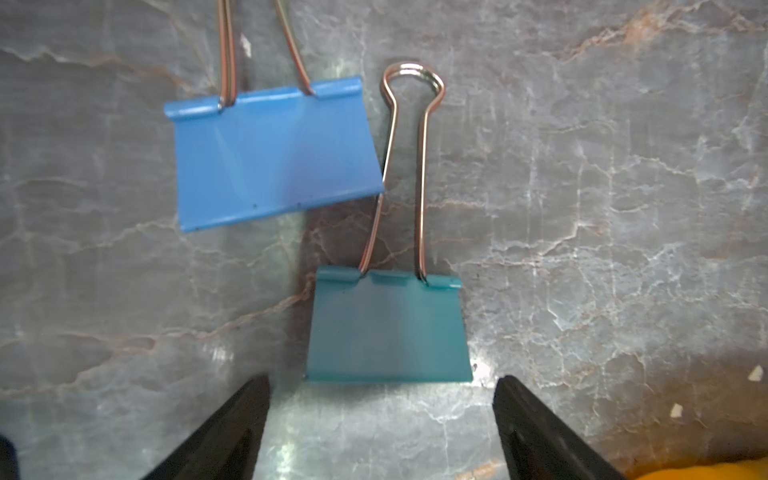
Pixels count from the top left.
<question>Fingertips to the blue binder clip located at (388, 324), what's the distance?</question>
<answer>26 mm</answer>
